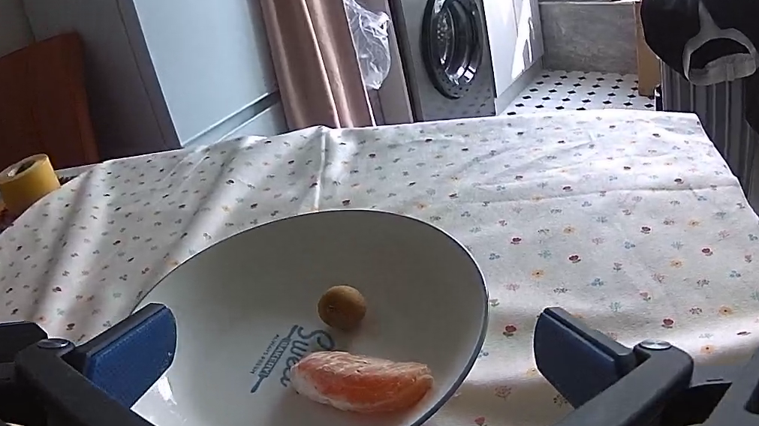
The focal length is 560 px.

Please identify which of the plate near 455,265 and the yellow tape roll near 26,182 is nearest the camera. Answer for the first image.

the plate

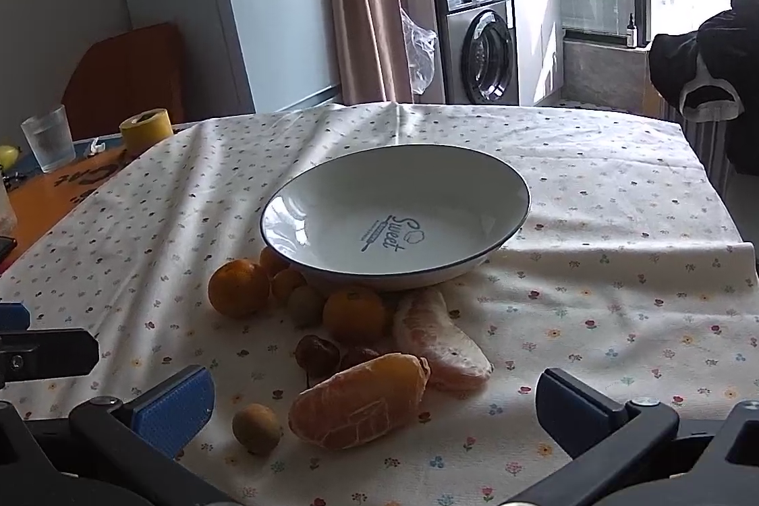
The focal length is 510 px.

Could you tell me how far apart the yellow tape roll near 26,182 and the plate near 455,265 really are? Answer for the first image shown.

about 0.543 m

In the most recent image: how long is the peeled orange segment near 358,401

about 0.076 m

